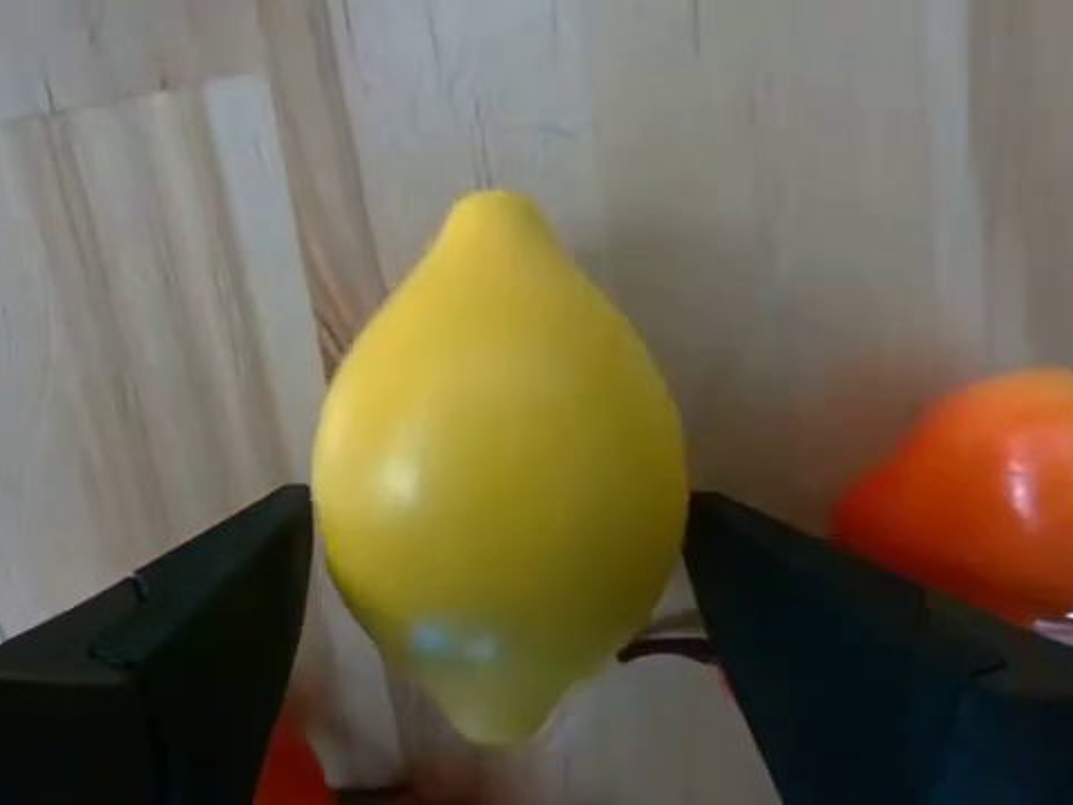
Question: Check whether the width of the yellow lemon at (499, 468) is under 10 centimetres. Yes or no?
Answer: Yes

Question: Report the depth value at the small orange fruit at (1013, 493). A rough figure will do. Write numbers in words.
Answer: Eight centimetres

